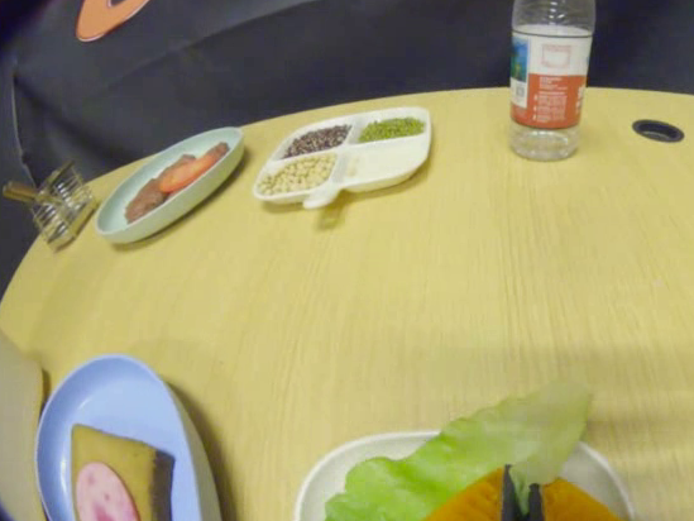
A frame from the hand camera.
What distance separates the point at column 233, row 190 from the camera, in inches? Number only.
16.8
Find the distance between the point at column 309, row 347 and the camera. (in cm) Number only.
23.8
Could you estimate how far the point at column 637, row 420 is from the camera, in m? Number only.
0.138
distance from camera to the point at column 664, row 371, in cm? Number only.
15.0
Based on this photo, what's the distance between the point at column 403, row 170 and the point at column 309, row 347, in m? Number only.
0.179
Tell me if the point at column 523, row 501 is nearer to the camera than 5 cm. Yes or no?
no
